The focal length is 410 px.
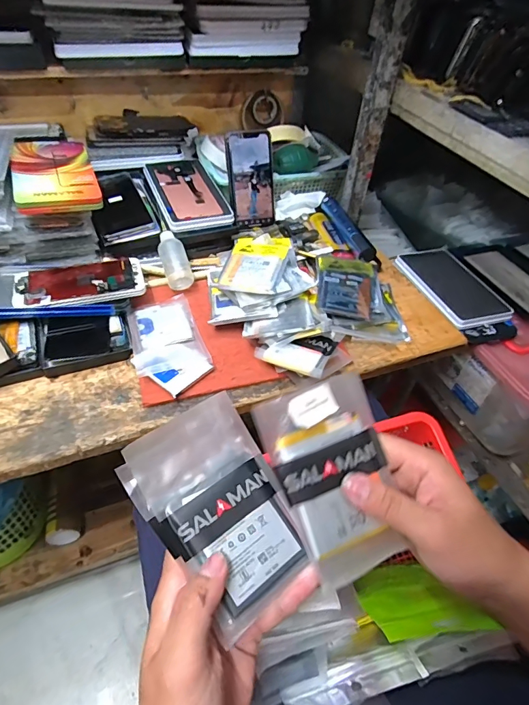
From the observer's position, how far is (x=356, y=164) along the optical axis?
0.637 m

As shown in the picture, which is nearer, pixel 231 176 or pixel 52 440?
pixel 52 440

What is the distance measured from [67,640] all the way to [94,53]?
1.046 meters

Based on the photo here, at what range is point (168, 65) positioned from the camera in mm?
620

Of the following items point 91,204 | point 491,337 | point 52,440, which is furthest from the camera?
point 491,337

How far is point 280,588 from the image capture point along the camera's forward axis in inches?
10.66

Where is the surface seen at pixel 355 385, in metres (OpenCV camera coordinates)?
(0.067, 0.024, 0.303)

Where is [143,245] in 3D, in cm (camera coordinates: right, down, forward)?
(-17.7, -15.6, 60.5)

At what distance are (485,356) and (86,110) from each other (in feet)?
2.395

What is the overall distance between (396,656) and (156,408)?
0.308 metres

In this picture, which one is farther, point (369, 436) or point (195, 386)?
point (195, 386)

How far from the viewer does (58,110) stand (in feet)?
2.176

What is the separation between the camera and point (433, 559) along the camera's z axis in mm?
261

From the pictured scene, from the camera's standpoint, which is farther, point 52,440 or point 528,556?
point 52,440

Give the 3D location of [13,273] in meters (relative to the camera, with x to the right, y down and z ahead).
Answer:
(-0.324, -0.102, 0.533)

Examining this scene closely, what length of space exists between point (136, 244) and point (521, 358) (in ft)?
1.867

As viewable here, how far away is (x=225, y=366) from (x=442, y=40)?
517mm

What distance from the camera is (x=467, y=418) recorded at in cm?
66.2

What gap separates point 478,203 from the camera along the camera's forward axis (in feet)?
3.157

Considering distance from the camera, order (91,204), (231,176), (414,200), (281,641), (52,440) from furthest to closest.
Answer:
(414,200) → (231,176) → (91,204) → (52,440) → (281,641)

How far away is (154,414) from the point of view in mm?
447

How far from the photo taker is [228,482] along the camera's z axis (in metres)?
0.287

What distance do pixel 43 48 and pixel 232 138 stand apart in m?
0.268
